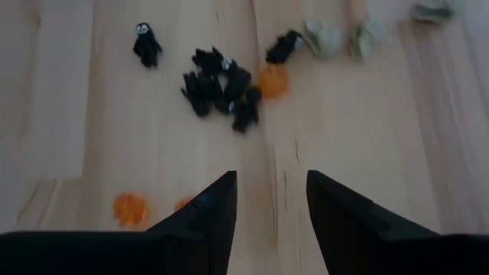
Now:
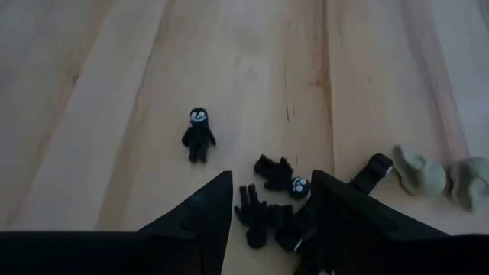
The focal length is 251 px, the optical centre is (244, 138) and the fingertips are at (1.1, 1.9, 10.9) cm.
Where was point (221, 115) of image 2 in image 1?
[161, 26]
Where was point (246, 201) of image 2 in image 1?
[190, 86]
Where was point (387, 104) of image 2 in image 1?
out of view
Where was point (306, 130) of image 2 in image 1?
[233, 23]
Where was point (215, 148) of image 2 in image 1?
[162, 53]
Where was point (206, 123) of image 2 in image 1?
[150, 34]
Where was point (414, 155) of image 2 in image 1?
[314, 23]
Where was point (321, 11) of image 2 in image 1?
out of view
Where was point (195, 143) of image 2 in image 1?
[144, 52]
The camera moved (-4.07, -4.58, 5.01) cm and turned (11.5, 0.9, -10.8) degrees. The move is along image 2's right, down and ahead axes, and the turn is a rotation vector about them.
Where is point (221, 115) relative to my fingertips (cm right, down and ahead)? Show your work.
Same point in image 1: (161, 26)
Lens distortion: small
With the camera's turn undone = (161, 26) rotated by (-11.5, -0.9, 10.8) degrees = (179, 69)
Disparity in y = 69 - 115 = -46 px
Pixels from centre = 69 - 138 = -69 px
Depth = (focal length * move down - pixels from centre * move ahead) / disparity = (251 * (-4.58) - (-69) * 5.01) / (-46) = (-1149.58 - (-345.69)) / (-46) = -803.89 / (-46) = 17.5 cm
Right of the camera = (x - centre x) * depth / focal length = (221 - 244) * 17.5 / 251 = -1.6 cm
Down from the camera = (y - centre y) * depth / focal length = (115 - 138) * 17.5 / 251 = -1.6 cm
Offset = (right, down, depth) - fingertips = (-1.6, -1.6, 17.5) - (1.1, 1.9, 10.9) = (-2.7, -3.5, 6.6) cm
Between the fingers? no
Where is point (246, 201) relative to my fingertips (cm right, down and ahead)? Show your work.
Same point in image 1: (190, 86)
Lens distortion: small
With the camera's turn undone = (190, 86) rotated by (-11.5, -0.9, 10.8) degrees = (193, 127)
Disparity in y = 127 - 201 = -74 px
Pixels from centre = 127 - 138 = -11 px
Depth = (focal length * move down - pixels from centre * move ahead) / disparity = (251 * (-4.58) - (-11) * 5.01) / (-74) = (-1149.58 - (-55.11)) / (-74) = -1094.47 / (-74) = 14.8 cm
Right of the camera = (x - centre x) * depth / focal length = (246 - 244) * 14.8 / 251 = 0.1 cm
Down from the camera = (y - centre y) * depth / focal length = (201 - 138) * 14.8 / 251 = 3.7 cm
Offset = (right, down, depth) - fingertips = (0.1, 3.7, 14.8) - (1.1, 1.9, 10.9) = (-1.0, 1.8, 3.9) cm
Between the fingers? no
